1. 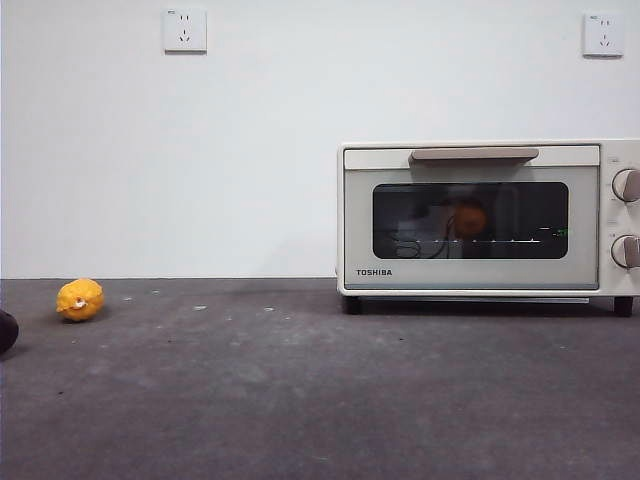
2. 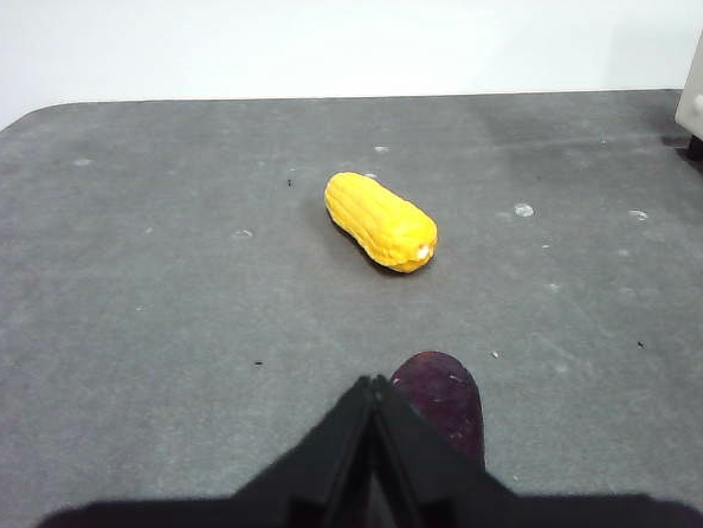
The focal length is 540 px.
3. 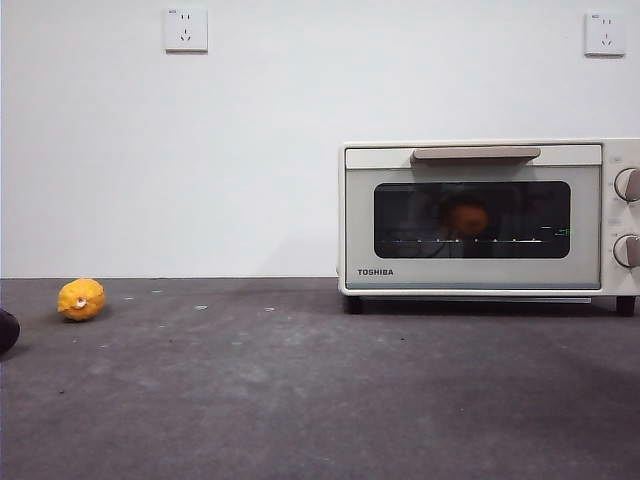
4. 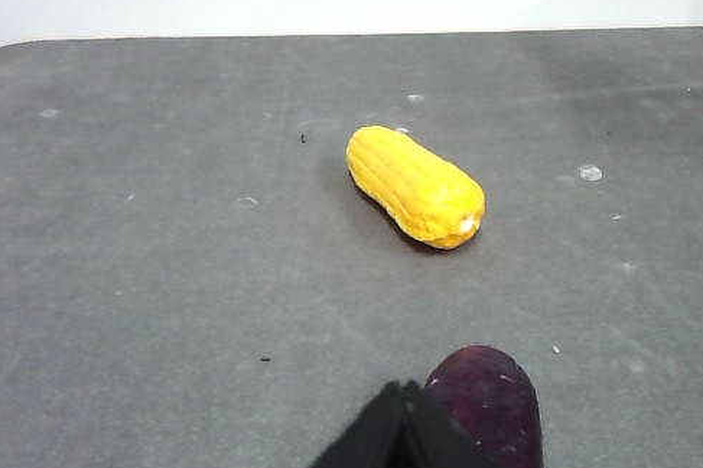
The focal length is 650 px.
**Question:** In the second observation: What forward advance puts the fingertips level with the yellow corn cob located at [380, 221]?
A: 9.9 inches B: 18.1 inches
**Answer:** A: 9.9 inches

